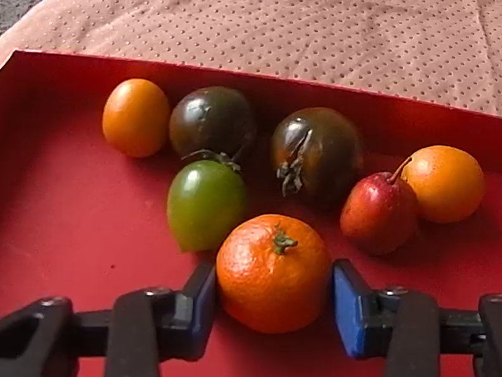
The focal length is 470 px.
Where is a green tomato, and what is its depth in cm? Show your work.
Position in the image: (205, 205)
Endpoints: (207, 160), (207, 250)
Span in the image = 250 - 160 = 90 px
True span ≈ 3.3 cm
Distance = focal length * true span / span in the image = 470 * 3.3 / 90 = 17.2 cm
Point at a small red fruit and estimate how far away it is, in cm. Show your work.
Position in the image: (382, 208)
Endpoints: (340, 229), (416, 198)
Span in the image = sqrt((416 - 340)^2 + (229 - 198)^2) = 82 px
True span ≈ 3.1 cm
Distance = focal length * true span / span in the image = 470 * 3.1 / 82 = 17.8 cm
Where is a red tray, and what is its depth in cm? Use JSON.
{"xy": [26, 208], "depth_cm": 18.4}
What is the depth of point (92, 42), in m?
0.258
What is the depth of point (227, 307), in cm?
14.0
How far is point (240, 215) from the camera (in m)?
0.172
